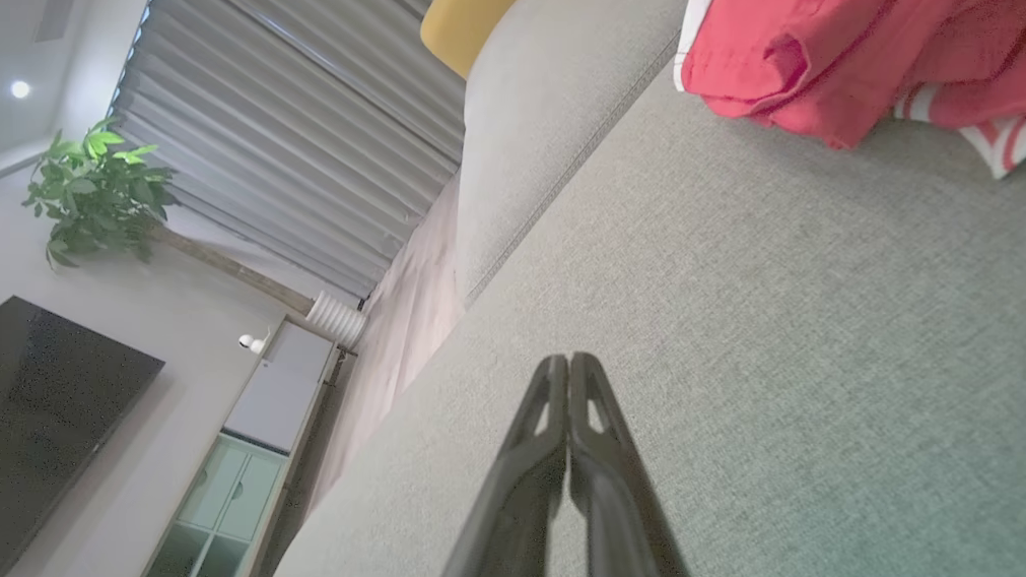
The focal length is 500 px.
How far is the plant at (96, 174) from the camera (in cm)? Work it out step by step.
Real size ≈ 73.8 cm
Opposite edges: (94, 125), (101, 252)
Apparent size = √((101 - 94)² + (252 - 125)²) = 127 px
Depth = focal length × real size / apparent size = 500 × 73.8 / 127 = 290.6 cm
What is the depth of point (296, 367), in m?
2.833
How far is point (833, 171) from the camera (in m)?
0.189
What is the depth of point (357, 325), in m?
3.536
